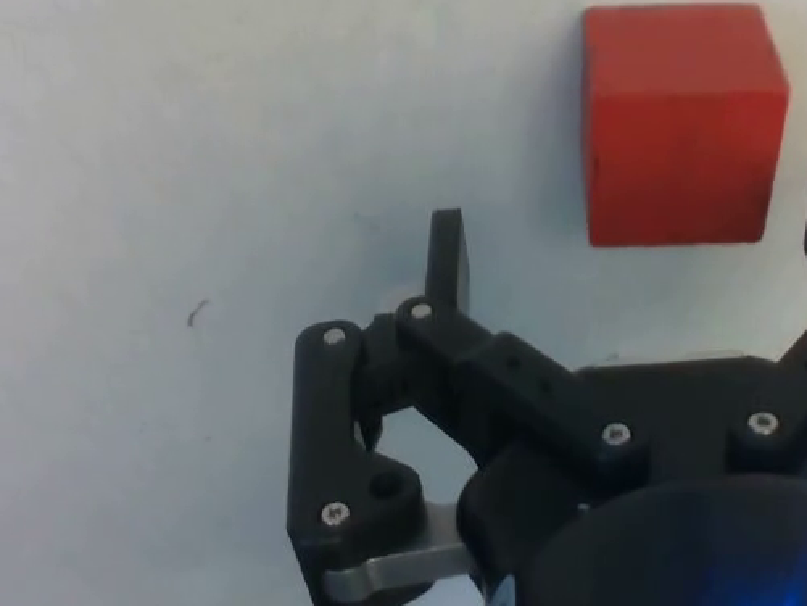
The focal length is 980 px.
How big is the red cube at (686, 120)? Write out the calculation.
Physical span ≈ 6.7 cm
Edges: (684, 5), (689, 241)
Span in the image = √((689 - 684)² + (241 - 5)²) = 236 px
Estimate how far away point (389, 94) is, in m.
0.30
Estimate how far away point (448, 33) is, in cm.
28.7
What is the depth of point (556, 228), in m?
0.33
